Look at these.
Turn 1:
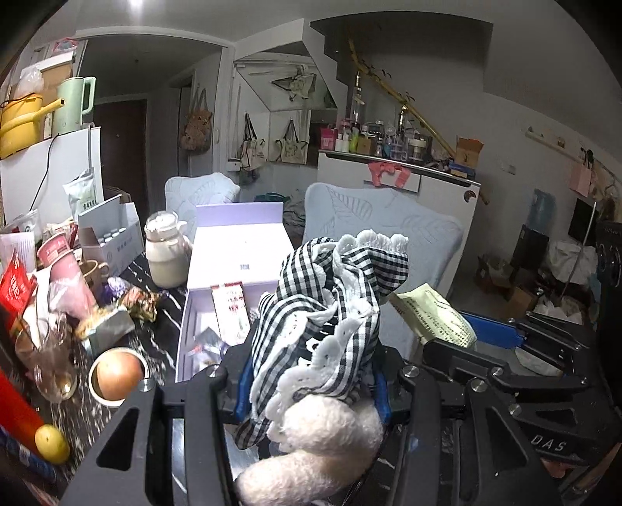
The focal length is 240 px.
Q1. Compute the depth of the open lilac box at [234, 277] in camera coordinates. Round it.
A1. Depth: 0.4 metres.

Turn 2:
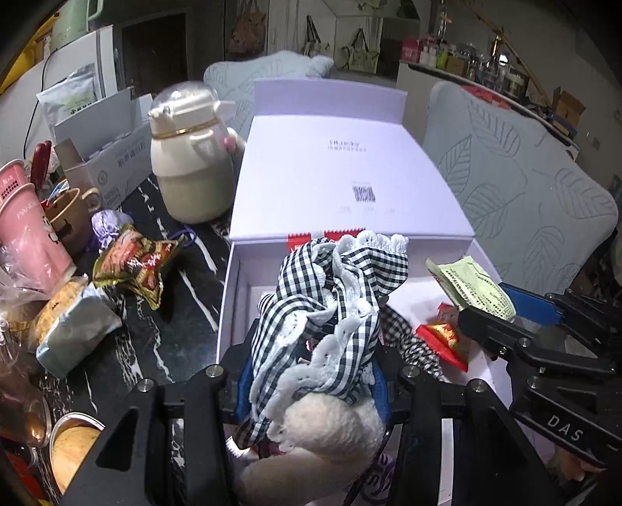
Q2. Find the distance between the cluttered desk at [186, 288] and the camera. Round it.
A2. The cluttered desk at [186, 288] sits about 0.2 metres away.

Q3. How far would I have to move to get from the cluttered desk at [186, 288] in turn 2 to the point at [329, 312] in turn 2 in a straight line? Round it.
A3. Somewhere around 0.2 metres.

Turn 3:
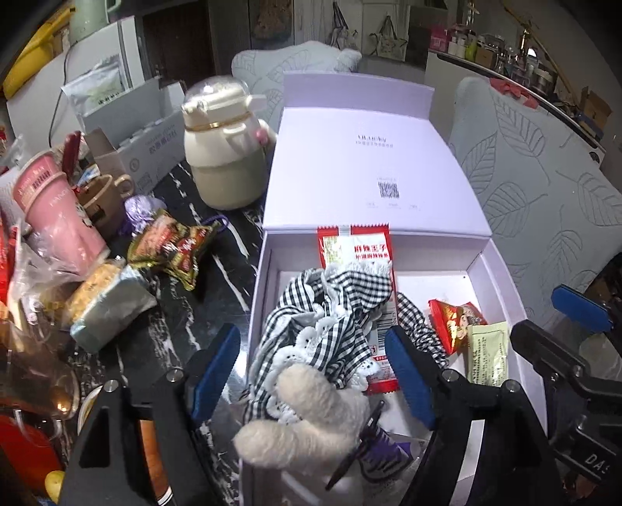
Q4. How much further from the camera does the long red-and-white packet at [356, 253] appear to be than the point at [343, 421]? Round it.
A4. 0.1 metres, approximately.

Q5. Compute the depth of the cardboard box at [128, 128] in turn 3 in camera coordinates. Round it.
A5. Depth: 0.3 metres.

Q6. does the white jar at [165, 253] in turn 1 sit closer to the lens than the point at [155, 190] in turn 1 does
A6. Yes

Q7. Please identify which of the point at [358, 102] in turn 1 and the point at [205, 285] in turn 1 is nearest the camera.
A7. That would be the point at [205, 285] in turn 1.

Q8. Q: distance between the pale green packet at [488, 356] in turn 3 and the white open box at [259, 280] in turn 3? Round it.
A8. They're about 0.2 metres apart.

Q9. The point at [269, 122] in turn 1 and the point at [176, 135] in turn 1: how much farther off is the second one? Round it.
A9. 0.3 metres more distance.

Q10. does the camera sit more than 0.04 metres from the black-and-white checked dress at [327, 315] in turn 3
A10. Yes

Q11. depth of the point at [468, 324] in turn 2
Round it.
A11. Looks like 0.1 metres.

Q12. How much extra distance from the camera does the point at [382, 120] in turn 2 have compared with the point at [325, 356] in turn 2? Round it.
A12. Just about 0.2 metres.

